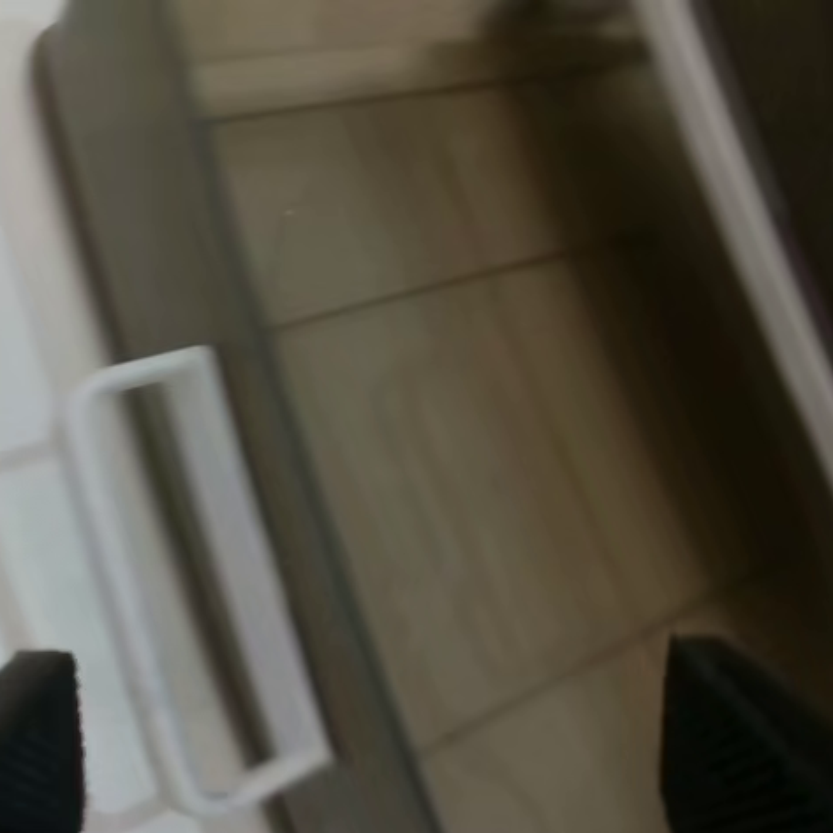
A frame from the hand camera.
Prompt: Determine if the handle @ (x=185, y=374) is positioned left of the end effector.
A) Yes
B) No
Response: A

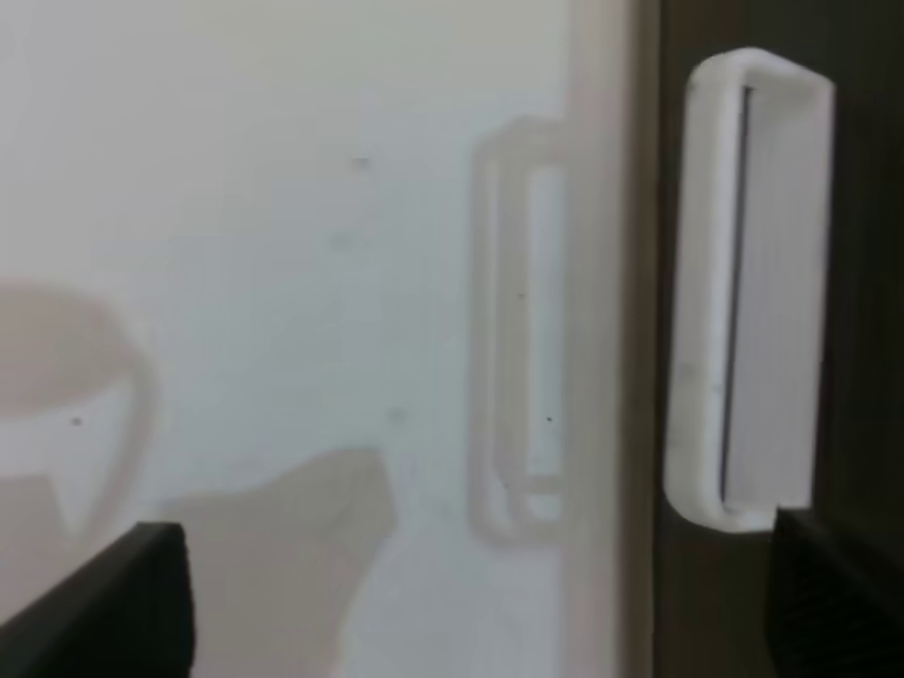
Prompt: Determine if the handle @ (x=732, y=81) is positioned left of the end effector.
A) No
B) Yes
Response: A

